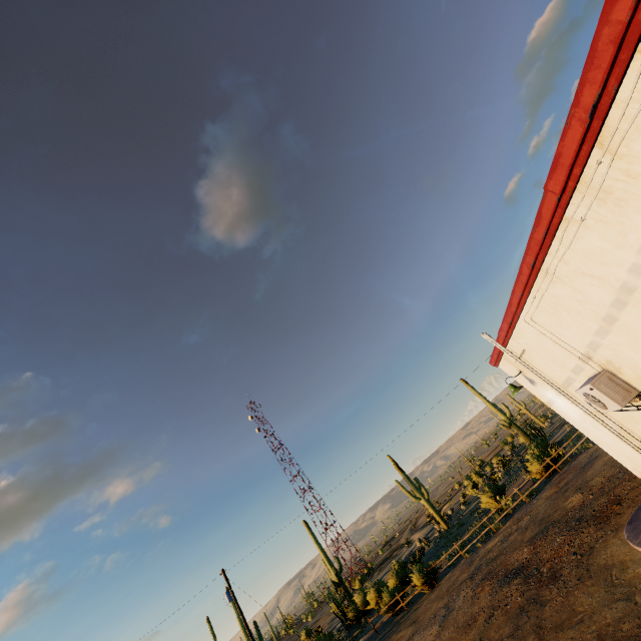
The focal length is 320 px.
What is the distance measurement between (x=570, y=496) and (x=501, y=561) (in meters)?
3.97

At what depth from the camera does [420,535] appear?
6519 centimetres

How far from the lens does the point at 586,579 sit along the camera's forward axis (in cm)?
796

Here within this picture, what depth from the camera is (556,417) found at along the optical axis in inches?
2111

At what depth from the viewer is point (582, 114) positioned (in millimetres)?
2682

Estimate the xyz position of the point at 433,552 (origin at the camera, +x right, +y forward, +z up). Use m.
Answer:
(10.75, 30.58, -22.12)

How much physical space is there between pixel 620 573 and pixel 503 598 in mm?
4717

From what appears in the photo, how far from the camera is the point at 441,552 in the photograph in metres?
27.5

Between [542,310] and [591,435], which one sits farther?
[591,435]

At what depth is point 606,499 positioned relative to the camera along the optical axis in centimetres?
1055

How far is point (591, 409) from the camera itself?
23.5ft

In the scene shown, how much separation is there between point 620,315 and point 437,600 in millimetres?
19360

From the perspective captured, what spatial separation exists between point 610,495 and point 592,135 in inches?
508

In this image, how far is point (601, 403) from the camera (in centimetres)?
572

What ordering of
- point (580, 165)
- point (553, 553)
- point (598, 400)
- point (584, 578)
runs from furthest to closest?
1. point (553, 553)
2. point (584, 578)
3. point (598, 400)
4. point (580, 165)

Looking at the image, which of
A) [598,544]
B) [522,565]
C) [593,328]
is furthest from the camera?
[522,565]

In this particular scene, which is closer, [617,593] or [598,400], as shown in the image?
[598,400]

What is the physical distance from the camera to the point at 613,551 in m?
8.09

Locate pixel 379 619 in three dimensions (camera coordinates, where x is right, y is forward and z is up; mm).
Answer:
(4348, 23781, -22183)

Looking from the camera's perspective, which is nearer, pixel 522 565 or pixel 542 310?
pixel 542 310

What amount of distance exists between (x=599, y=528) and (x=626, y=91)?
12.1 m

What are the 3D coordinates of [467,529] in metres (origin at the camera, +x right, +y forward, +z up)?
(12.56, 27.44, -17.88)

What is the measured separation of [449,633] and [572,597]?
19.7 feet
